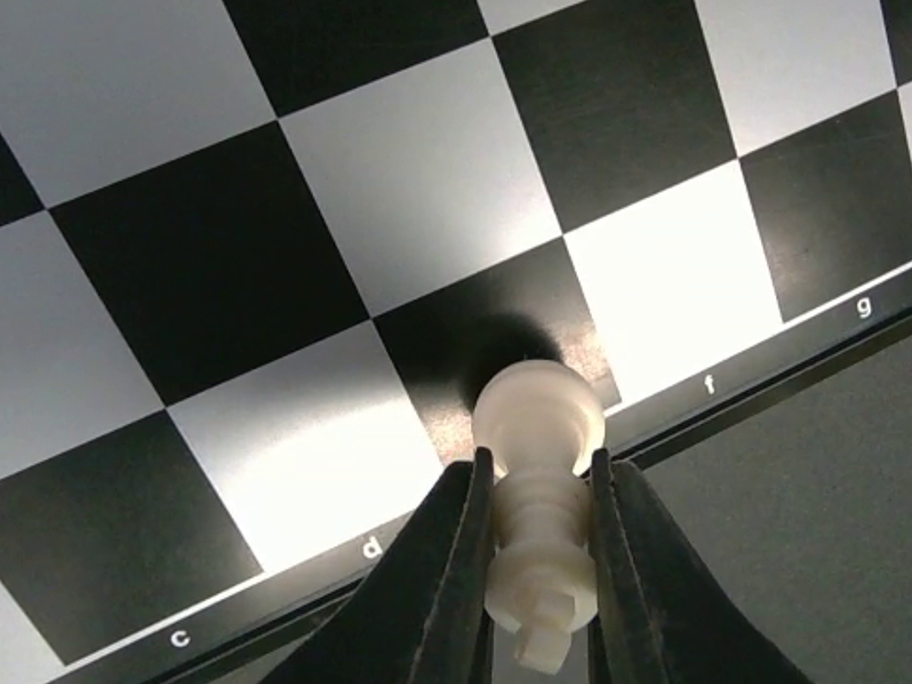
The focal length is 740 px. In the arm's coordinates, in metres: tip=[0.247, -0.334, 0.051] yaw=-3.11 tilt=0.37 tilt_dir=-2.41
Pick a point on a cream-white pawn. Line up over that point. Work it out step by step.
Cream-white pawn: at (539, 417)
Where the gripper would land: (544, 499)
Error right in the picture ~ 0.003 m
Error up in the picture ~ 0.006 m
Picture right, in the arm's axes = (cos(yaw), sin(yaw)) = (cos(-3.11), sin(-3.11)) = (-1.000, -0.032)
Picture up, in the arm's axes = (-sin(yaw), cos(yaw)) = (0.032, -1.000)
Move = error right * picture right + error up * picture up = 0.003 * (-1.000, -0.032) + 0.006 * (0.032, -1.000) = (-0.003, -0.006) m
Target = tip + move = (0.247, -0.334) + (-0.003, -0.006) = (0.244, -0.340) m
Distance to move = sqrt((-0.003)**2 + (-0.006)**2) = 0.007 m
Lined up to begin with (within 0.02 m)? 0.007 < 0.02, so yes
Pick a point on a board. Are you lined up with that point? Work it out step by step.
Board: at (358, 98)
Where the gripper would land: (544, 499)
Error right in the picture ~ -0.019 m
Error up in the picture ~ 0.051 m
Picture right, in the arm's axes = (cos(yaw), sin(yaw)) = (cos(-3.11), sin(-3.11)) = (-1.000, -0.032)
Picture up, in the arm's axes = (-sin(yaw), cos(yaw)) = (0.032, -1.000)
Move = error right * picture right + error up * picture up = -0.019 * (-1.000, -0.032) + 0.051 * (0.032, -1.000) = (0.021, -0.050) m
Target = tip + move = (0.247, -0.334) + (0.021, -0.050) = (0.268, -0.384) m
Distance to move = sqrt(0.021**2 + (-0.050)**2) = 0.054 m
Lined up (within 0.02 m)? 0.054 >= 0.02, so no
